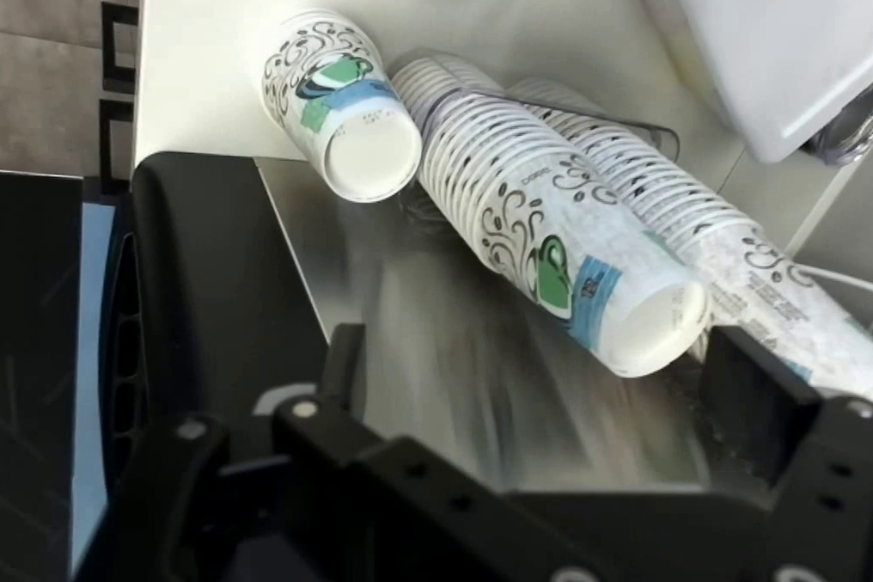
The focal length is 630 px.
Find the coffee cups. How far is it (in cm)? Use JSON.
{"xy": [340, 101], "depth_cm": 34.8}
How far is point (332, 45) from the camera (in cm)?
38.7
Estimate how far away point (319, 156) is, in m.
0.354
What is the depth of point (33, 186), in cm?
132.4
